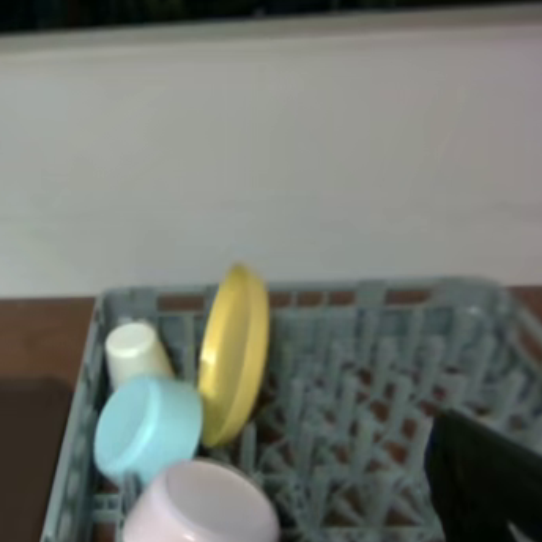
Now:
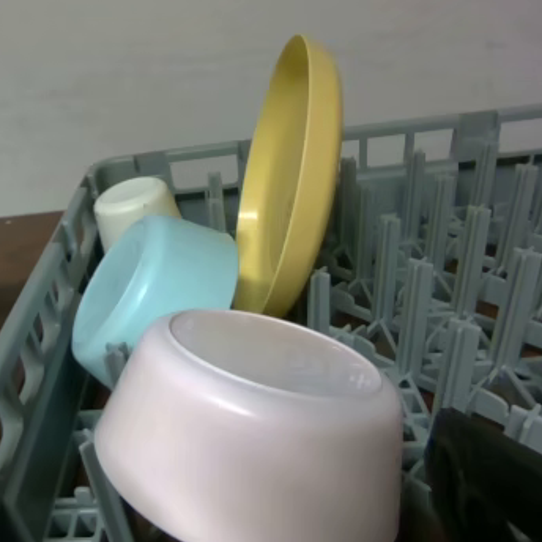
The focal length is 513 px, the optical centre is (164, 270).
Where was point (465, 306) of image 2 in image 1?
[343, 427]
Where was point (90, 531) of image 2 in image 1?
out of view
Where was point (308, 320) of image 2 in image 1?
[241, 447]
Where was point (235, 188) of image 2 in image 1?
[202, 317]
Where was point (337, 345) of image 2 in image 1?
[252, 491]
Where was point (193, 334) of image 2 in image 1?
[177, 489]
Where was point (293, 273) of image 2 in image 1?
[233, 430]
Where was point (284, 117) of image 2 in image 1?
[238, 292]
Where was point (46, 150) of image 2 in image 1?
[56, 254]
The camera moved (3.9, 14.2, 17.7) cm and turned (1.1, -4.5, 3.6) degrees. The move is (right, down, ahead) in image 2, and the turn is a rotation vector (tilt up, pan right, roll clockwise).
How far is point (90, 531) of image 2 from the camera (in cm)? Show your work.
In image 1: out of view, so can't triangulate
Estimated depth ≈ 25.0 cm
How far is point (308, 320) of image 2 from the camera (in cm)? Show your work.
In image 1: (241, 447)
Lens distortion: small
With the camera's turn undone = (241, 447) rotated by (-1.1, 4.5, -3.6) degrees = (295, 454)
Parallax in y = 454 - 320 = 134 px
Pixels from centre = 454 - 270 = 184 px
Depth = (focal length × move down - pixels from centre × move ahead) / parallax = (513 × 14.2 - 184 × 17.7) / 134 = (7284.6 - 3256.8) / 134 = 4027.8 / 134 = 30.1 cm
